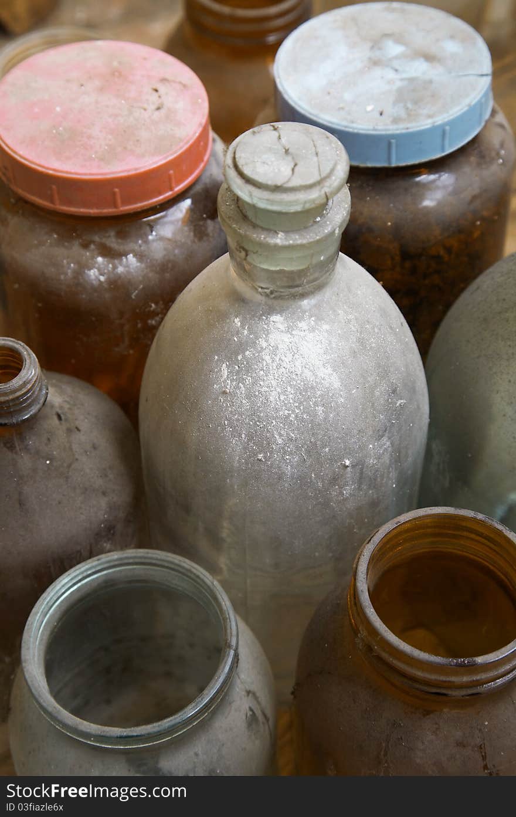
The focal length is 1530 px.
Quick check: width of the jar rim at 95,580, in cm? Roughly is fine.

roughly 8 centimetres

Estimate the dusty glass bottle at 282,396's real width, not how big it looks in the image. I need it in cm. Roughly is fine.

roughly 11 centimetres

